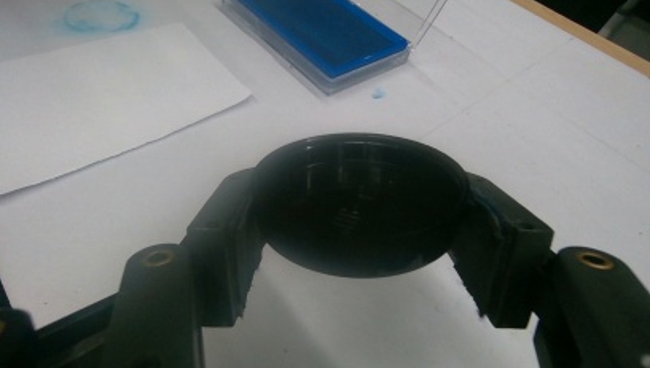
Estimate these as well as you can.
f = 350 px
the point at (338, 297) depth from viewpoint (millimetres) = 155
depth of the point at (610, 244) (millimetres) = 200
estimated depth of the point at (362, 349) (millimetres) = 143
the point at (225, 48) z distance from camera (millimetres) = 252
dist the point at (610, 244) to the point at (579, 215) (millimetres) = 22
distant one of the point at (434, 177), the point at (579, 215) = point at (579, 215)
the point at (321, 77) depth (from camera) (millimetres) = 234
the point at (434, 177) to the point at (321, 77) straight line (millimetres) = 165
